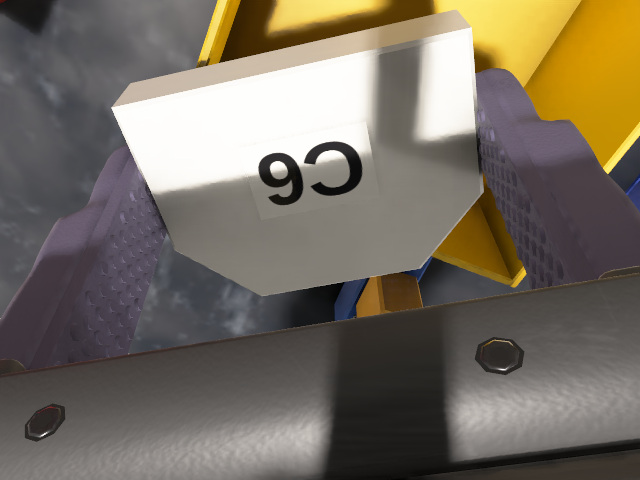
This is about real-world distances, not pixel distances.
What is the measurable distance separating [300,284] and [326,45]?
62mm

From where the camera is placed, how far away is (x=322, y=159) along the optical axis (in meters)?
0.136

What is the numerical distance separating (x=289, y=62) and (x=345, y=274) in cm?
5.7

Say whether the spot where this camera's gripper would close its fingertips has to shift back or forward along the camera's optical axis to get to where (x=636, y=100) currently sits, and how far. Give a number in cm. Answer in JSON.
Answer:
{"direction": "forward", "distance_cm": 3.0}

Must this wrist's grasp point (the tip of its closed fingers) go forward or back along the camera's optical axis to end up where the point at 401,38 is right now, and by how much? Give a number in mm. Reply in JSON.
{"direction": "back", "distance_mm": 25}

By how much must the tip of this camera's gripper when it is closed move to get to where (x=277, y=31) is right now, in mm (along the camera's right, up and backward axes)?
(-15, 61, -90)

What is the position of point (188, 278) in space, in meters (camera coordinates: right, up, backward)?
(-0.072, -0.021, -0.318)

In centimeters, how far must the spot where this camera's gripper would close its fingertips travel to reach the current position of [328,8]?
10.9

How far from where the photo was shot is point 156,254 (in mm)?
140

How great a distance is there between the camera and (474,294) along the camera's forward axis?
323 millimetres

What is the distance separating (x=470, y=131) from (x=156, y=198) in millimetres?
76

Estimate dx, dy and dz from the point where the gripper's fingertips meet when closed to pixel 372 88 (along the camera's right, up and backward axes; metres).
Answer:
(0.014, 0.008, 0.023)

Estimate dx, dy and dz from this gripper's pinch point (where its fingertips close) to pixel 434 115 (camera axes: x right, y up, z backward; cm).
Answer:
(2.8, 0.3, 2.0)

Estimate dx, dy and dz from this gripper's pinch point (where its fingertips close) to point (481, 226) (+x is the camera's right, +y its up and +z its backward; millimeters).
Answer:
(67, -20, -84)

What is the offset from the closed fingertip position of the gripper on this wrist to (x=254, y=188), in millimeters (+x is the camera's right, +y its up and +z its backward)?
(-13, -13, 10)

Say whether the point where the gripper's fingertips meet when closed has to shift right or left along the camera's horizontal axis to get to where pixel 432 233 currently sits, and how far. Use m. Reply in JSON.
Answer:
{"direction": "right", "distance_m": 0.031}

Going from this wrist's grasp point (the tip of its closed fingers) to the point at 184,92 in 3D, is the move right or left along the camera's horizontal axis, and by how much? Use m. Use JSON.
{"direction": "left", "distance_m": 0.027}

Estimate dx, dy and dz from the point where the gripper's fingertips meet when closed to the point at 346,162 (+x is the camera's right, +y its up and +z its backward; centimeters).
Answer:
(0.9, -0.7, 1.4)

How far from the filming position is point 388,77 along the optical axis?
126 millimetres

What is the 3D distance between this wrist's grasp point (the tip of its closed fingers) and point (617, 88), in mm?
111
